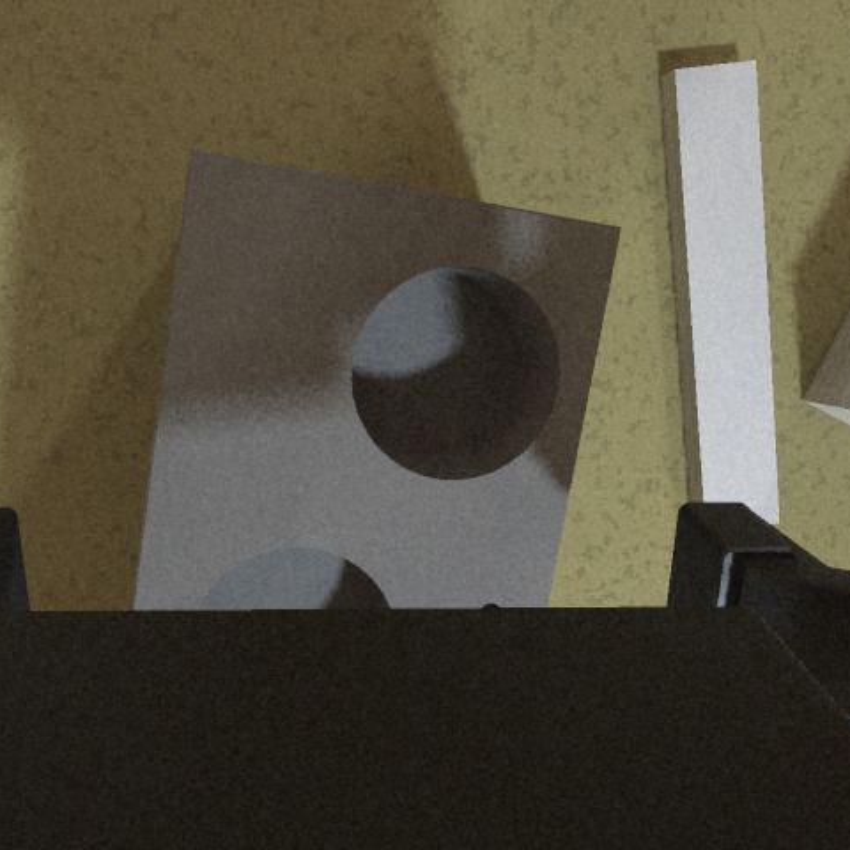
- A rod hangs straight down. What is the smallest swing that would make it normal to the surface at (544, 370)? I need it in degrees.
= 90
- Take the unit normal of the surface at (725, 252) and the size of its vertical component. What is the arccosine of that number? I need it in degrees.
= 0
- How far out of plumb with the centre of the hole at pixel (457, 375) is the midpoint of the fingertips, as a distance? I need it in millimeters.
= 36
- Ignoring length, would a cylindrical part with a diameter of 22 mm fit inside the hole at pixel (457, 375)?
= yes
